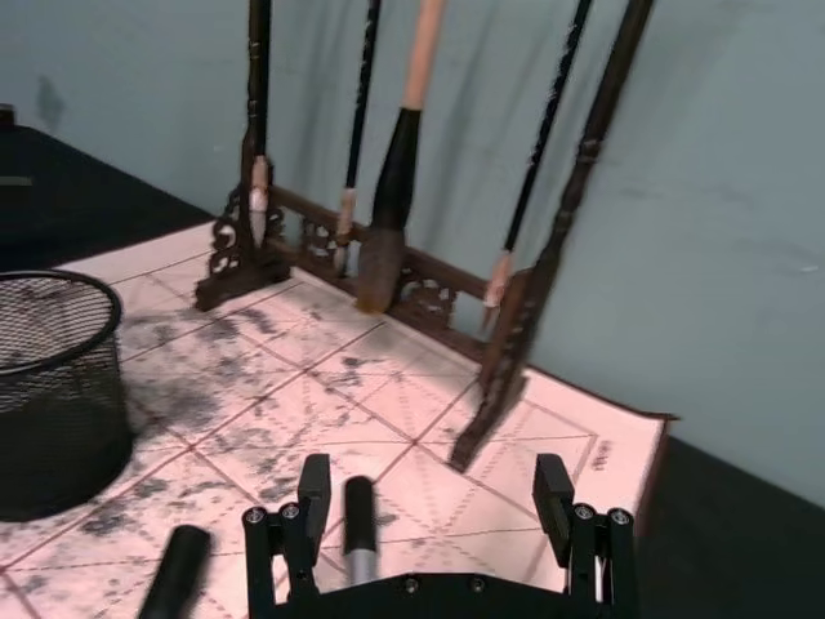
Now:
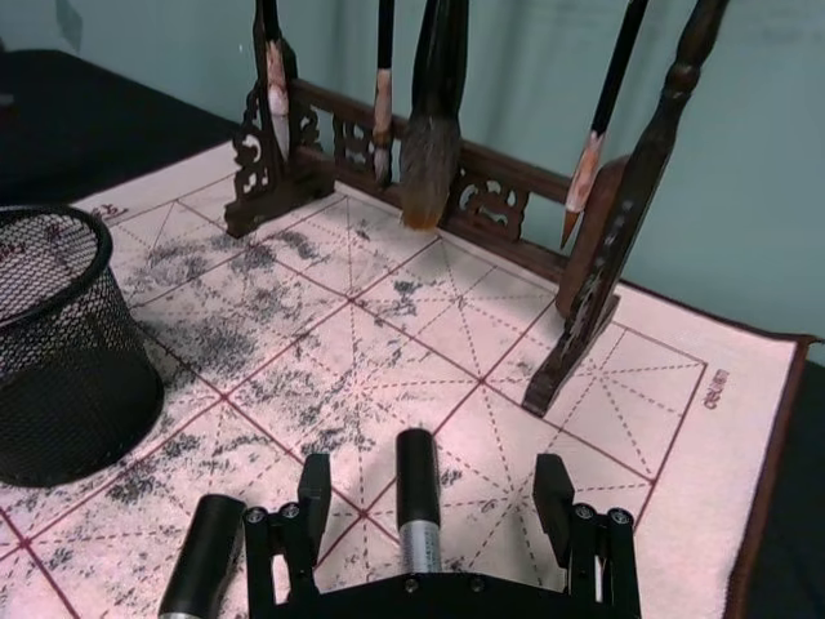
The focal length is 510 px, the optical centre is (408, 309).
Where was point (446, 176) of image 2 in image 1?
[394, 274]
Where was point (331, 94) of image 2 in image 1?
[304, 201]
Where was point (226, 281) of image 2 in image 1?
[193, 348]
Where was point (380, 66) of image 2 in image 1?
[348, 186]
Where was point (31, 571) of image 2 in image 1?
[7, 596]
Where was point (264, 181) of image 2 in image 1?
[234, 264]
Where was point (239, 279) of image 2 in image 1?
[205, 347]
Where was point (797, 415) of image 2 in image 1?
[661, 477]
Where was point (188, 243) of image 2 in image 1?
[158, 313]
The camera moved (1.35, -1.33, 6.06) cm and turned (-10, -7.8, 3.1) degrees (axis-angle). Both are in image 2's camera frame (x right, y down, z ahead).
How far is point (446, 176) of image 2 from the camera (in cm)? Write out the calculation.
Match in image 1: (394, 274)
Lens distortion: small
Without the rotation = (394, 274) rotated by (10, 7.8, -3.1) degrees = (460, 181)
Disparity in x = 460 - 446 = 14 px
Pixels from centre = 460 - 408 = 52 px
Depth = (focal length * move right - pixels from centre * move ahead) / disparity = (510 * 1.35 - 52 * 6.06) / 14 = (688.5 - 315.12) / 14 = 373.38 / 14 = 26.7 cm
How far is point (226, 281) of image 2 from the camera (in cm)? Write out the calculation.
Match in image 1: (193, 348)
Lens distortion: small
Without the rotation = (193, 348) rotated by (10, 7.8, -3.1) degrees = (271, 268)
Disparity in x = 271 - 226 = 45 px
Pixels from centre = 271 - 408 = -137 px
Depth = (focal length * move right - pixels from centre * move ahead) / disparity = (510 * 1.35 - (-137) * 6.06) / 45 = (688.5 - (-830.22)) / 45 = 1518.72 / 45 = 33.7 cm
